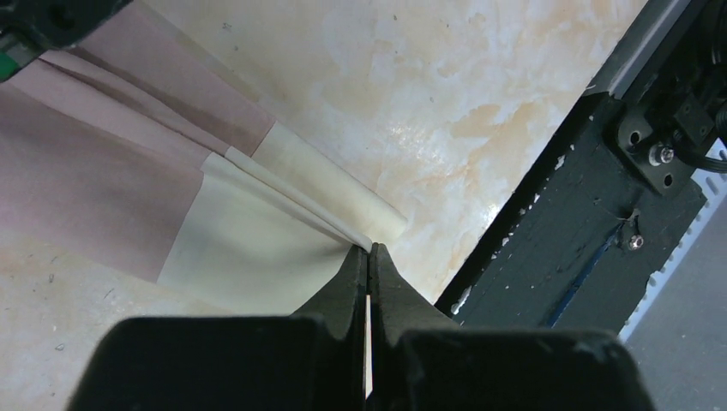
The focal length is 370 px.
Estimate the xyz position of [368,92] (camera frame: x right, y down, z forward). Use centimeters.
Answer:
(-0.1, -5.1, 16.6)

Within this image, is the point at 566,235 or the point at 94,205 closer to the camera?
the point at 94,205

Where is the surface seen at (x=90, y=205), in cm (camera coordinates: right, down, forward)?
(-10.3, 0.0, 13.5)

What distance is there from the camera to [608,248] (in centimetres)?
22.1

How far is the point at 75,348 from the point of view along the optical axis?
14.6 cm

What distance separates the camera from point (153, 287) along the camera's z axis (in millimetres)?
152

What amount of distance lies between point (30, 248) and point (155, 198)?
4.8 centimetres

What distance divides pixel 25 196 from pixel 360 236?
0.123m

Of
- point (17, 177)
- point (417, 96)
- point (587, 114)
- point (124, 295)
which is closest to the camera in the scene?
point (17, 177)

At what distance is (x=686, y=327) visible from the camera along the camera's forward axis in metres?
0.260

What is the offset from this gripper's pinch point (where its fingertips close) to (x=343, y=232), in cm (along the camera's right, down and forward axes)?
(-1.1, -0.8, 0.9)

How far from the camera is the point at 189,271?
5.93 inches

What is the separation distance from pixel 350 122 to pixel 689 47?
0.670 feet

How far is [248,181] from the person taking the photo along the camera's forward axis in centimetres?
14.7

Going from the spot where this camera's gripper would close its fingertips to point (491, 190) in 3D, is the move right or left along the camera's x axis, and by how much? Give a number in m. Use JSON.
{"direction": "right", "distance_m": 0.065}

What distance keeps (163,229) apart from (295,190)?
0.174 ft

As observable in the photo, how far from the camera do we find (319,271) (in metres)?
0.161

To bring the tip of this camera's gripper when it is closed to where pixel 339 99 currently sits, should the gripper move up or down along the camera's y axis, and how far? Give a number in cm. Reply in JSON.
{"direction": "up", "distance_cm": 6.6}

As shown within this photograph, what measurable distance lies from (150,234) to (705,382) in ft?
1.260

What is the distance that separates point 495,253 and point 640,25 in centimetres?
15.6

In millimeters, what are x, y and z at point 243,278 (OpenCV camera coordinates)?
(-54, 31, 157)

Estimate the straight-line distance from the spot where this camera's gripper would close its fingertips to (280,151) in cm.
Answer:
5.6

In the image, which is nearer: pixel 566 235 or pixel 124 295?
pixel 124 295

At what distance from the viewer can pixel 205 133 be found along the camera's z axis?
0.473ft

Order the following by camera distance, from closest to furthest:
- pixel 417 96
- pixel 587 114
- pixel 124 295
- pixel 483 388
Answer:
pixel 483 388 → pixel 124 295 → pixel 417 96 → pixel 587 114

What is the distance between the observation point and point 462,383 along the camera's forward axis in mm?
31

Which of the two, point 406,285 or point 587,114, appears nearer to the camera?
point 406,285
